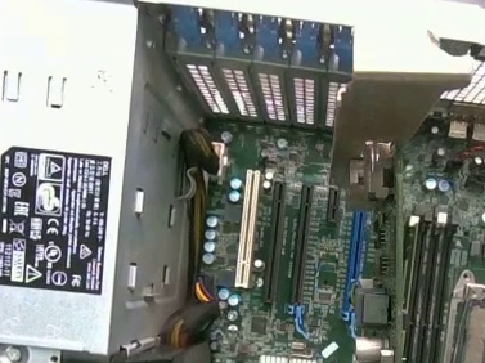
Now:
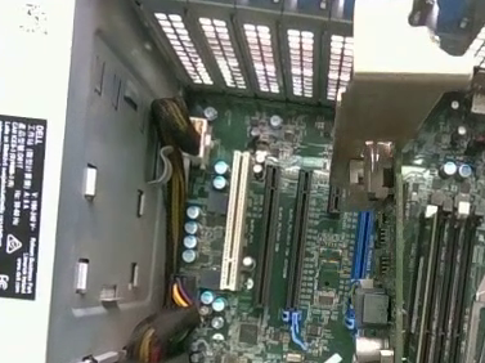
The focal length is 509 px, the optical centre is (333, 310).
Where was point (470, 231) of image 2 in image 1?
[447, 237]
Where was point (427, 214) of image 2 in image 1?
[411, 223]
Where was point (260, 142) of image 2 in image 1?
[269, 161]
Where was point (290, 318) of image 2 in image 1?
[294, 312]
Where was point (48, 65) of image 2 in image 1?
[112, 115]
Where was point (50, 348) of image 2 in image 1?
[112, 331]
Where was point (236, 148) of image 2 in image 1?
[248, 167]
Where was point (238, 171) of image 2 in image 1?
[250, 187]
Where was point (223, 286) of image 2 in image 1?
[237, 284]
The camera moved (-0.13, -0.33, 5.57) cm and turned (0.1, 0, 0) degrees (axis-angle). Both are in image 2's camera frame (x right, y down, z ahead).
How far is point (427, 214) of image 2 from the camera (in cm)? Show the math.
In image 1: (411, 223)
Lens distortion: small
With the camera's turn undone = (411, 223) rotated by (-0.1, 0, 0) degrees = (411, 224)
Disparity in x = 411 − 427 = -16 px
Pixels from centre = 411 − 333 = 78 px
Depth = (focal length × move right − pixels from centre × move ahead) ÷ disparity = (509 × (-0.13) − 78 × 5.57) ÷ (-16) = (-66.17 − 434.46) ÷ (-16) = -500.63 ÷ (-16) = 31.3 cm
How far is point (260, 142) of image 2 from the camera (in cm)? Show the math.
In image 1: (269, 161)
Lens distortion: small
With the camera's turn undone = (269, 161) rotated by (-0.1, 0, 0) degrees = (269, 162)
Disparity in y = 162 − 142 = 20 px
Pixels from centre = 162 − 310 = -148 px
Depth = (focal length × move down − pixels from centre × move ahead) ÷ disparity = (509 × (-0.33) − (-148) × 5.57) ÷ 20 = (-167.97 − (-824.36)) ÷ 20 = 656.39 ÷ 20 = 32.8 cm
